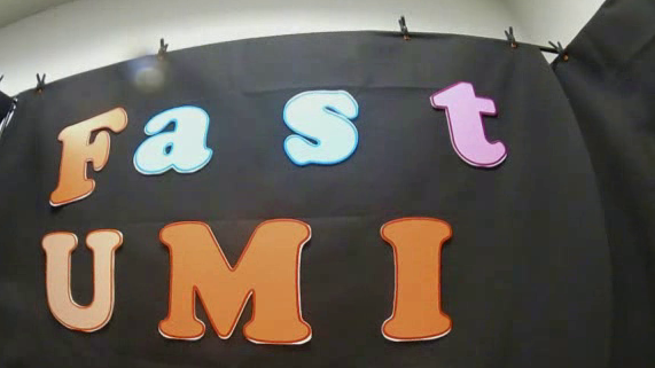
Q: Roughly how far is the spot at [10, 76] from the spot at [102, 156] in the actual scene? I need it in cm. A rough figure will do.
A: 111 cm
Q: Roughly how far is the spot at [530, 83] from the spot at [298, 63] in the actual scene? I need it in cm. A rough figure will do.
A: 71 cm
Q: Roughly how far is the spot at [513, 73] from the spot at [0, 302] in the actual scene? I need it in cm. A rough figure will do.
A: 181 cm
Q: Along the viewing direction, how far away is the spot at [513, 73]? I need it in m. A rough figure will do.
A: 1.03 m
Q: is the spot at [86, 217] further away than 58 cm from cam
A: yes
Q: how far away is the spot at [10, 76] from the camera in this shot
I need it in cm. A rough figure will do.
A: 132 cm
